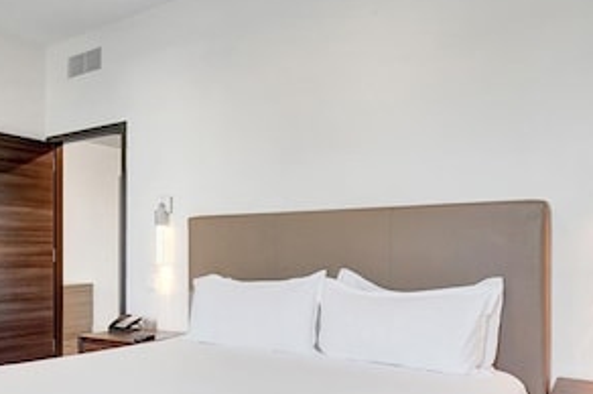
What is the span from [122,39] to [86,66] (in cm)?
44

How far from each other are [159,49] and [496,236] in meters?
2.63

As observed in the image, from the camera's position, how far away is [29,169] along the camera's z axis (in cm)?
458

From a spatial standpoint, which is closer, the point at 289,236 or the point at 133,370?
the point at 133,370

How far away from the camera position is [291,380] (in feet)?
7.13

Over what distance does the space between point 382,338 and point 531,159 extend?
1061 millimetres

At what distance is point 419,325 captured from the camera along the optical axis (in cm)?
255

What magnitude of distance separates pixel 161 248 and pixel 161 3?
1724 mm

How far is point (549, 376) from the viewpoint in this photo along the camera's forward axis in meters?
2.64

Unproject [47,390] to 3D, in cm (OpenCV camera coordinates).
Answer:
(-86, 67, 181)

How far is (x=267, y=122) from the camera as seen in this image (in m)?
3.59

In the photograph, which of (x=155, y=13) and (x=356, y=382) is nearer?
(x=356, y=382)

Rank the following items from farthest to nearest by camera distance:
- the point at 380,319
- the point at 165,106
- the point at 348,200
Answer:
the point at 165,106, the point at 348,200, the point at 380,319

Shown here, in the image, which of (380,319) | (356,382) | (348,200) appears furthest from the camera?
(348,200)

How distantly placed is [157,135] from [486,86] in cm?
216

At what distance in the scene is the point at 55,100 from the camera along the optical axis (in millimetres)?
4744

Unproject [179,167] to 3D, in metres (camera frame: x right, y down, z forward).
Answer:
(-0.82, -0.19, 3.92)

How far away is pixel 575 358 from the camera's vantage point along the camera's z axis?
2.64m

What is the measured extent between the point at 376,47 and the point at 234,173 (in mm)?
1107

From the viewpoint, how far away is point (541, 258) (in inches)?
105

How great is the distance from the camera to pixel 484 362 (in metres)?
2.58

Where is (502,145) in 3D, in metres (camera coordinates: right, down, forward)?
(0.94, -0.22, 2.90)

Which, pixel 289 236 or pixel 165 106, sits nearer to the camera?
pixel 289 236
